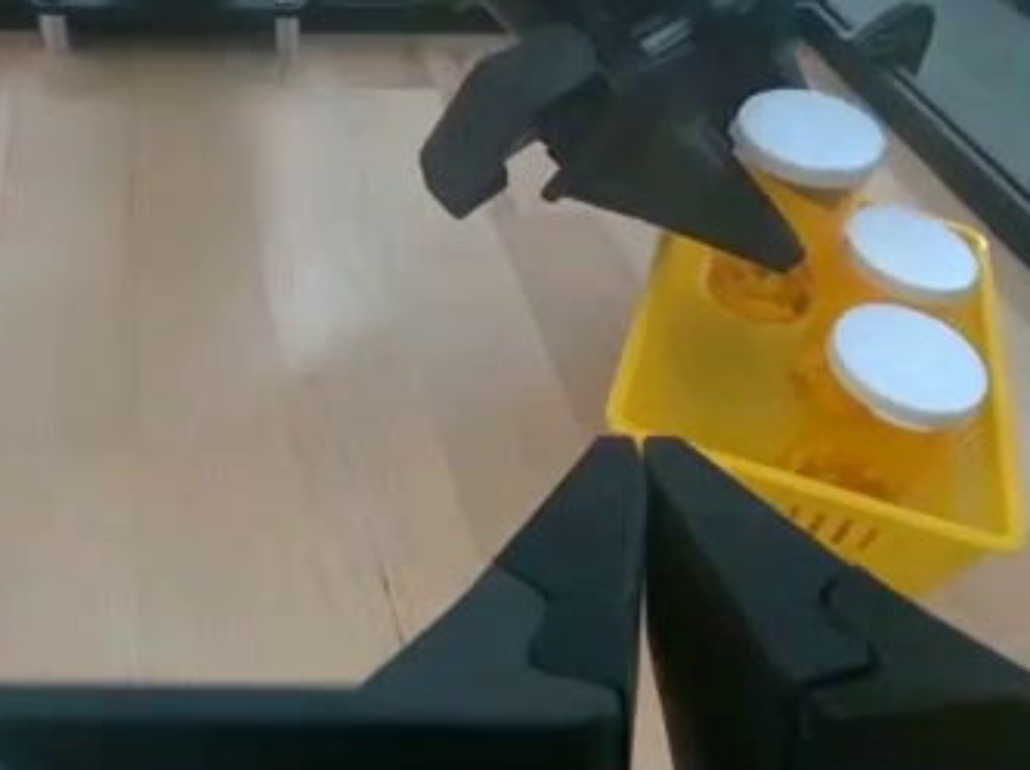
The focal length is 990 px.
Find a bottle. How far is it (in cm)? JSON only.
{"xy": [889, 440], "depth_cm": 27.9}
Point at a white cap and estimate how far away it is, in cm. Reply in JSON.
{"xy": [907, 366], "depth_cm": 28.1}
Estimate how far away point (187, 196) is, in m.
0.397
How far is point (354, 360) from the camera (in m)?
0.345
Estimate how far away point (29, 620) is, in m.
0.255
